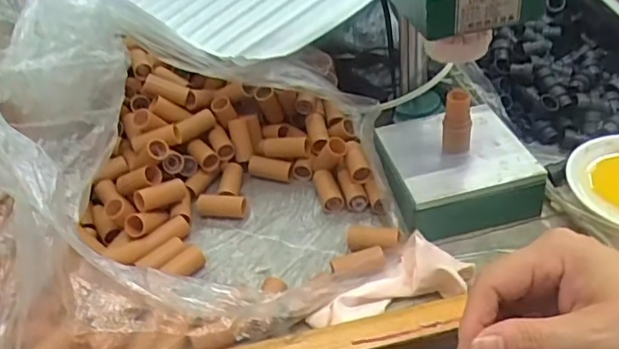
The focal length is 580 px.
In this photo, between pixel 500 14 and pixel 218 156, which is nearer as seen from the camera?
pixel 500 14

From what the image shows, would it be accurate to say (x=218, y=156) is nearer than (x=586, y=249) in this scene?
No

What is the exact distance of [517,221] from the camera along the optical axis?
53.0 centimetres

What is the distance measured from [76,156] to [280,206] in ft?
0.64

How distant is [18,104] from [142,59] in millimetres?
185

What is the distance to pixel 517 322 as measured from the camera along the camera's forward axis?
28.6cm

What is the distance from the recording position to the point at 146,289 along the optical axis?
0.42 meters

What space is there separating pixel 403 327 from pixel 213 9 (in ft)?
1.47

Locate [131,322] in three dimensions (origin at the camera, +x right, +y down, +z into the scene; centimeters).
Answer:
(-12.6, 10.4, 41.1)

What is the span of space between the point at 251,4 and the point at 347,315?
398 millimetres

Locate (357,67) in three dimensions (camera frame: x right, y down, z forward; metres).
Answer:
(0.057, -0.127, 0.685)

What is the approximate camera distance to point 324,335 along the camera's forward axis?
1.414ft

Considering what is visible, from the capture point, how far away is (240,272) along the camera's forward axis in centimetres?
51.8

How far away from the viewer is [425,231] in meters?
0.52

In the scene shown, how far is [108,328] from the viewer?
40.3cm

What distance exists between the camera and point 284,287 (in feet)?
1.57

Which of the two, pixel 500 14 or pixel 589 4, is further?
pixel 589 4

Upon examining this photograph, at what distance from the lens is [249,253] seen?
1.753ft

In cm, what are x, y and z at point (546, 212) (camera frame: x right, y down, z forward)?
(21.9, 3.5, 53.6)

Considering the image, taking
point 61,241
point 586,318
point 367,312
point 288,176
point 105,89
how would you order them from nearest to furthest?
point 586,318 < point 61,241 < point 367,312 < point 105,89 < point 288,176

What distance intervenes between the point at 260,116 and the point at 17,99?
24.5 cm

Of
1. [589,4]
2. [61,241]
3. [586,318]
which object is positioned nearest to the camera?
[586,318]

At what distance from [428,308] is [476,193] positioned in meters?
0.12
